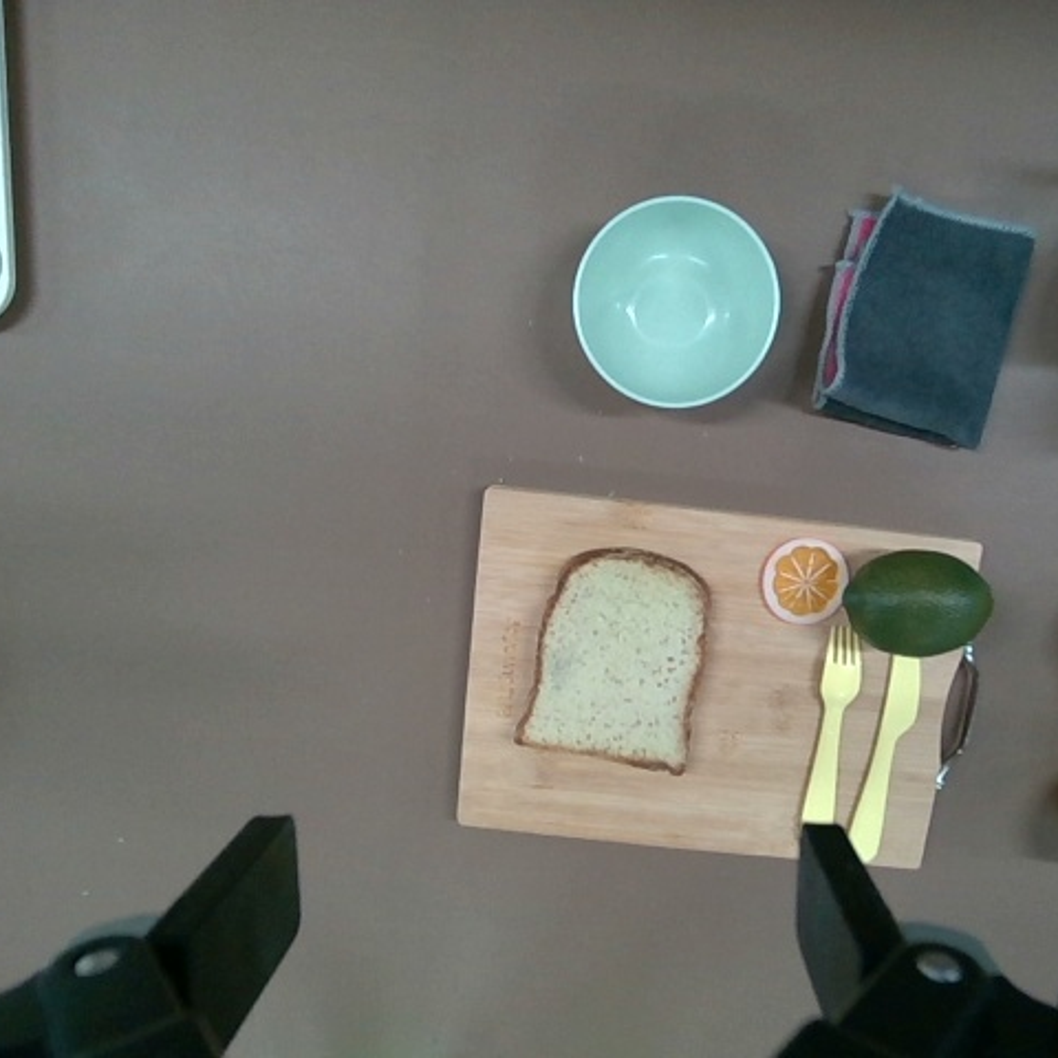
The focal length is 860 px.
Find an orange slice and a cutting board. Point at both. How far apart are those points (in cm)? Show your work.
Orange slice: pixel (805, 571), depth ≈ 55.6 cm
Cutting board: pixel (735, 803), depth ≈ 58.9 cm
Gap across the image ≈ 16.7 cm
Depth gap = 58.9 − 55.6 = 3.3 cm
Distance = √(gap across the image² + depth gap²) = √(16.7² + 3.3²) = 17.0 cm
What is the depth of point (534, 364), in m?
0.552
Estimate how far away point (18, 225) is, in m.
0.536
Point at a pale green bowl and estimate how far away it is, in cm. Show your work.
Pixel: (677, 298)
Edge pixels: (676, 197), (676, 406)
Apparent size = 406 − 197 = 209 px
Physical size ≈ 12.0 cm
Depth = focal length × physical size ÷ apparent size = 860 × 12.0 ÷ 209 = 49.4 cm
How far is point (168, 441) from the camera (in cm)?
55.9
